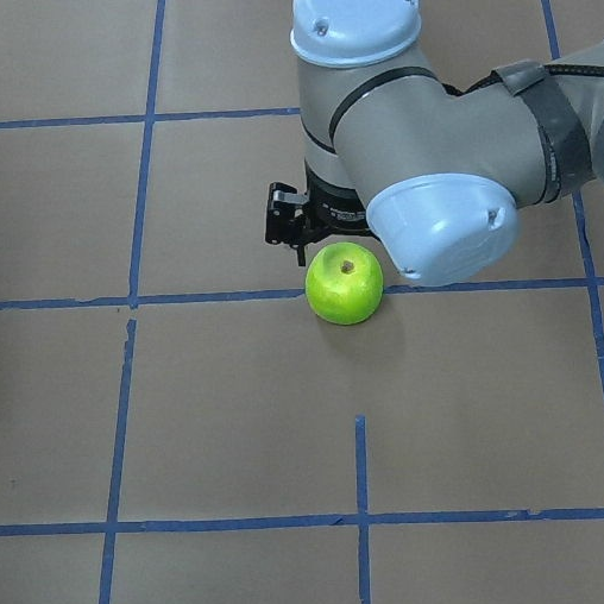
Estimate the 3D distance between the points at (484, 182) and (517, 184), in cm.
2.8
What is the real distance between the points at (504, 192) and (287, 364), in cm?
44.6
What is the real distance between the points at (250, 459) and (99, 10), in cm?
62.7
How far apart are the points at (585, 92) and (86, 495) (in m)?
0.600
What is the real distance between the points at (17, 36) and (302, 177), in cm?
43.0
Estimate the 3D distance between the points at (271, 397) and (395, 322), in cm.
15.0
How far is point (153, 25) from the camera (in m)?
1.049
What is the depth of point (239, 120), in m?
0.986
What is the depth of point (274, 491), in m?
0.800
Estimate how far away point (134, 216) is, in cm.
93.9
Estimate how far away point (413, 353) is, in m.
0.853
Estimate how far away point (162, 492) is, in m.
0.805
